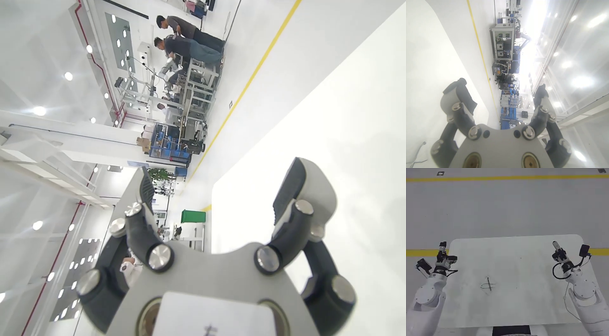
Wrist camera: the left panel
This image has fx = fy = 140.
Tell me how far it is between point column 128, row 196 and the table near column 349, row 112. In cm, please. They're about 33.1 centimetres apart.
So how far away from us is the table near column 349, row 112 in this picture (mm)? Depth: 235 millimetres.
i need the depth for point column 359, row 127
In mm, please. It's roughly 219 millimetres from the lens.
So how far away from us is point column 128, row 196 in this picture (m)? Roughly 0.090 metres.
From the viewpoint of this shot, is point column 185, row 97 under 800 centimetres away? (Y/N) Y.
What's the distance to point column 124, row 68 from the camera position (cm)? Approximately 584.2 centimetres.
